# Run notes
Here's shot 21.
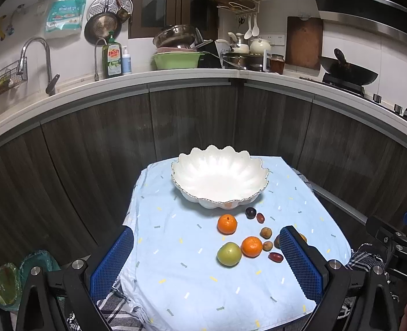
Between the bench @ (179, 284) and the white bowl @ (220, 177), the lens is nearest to the bench.
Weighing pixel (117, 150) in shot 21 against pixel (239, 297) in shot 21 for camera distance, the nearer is pixel (239, 297) in shot 21.
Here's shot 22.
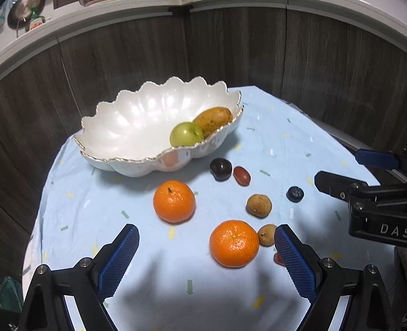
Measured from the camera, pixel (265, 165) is 241 millimetres away.
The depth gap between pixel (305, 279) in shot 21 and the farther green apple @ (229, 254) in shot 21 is 231 millimetres.
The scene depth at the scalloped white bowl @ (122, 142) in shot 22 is 301 millimetres.
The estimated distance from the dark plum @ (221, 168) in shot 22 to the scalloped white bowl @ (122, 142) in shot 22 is 195 millimetres.
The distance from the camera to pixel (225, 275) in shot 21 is 292 millimetres.
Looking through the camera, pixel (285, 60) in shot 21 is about 980 millimetres away.
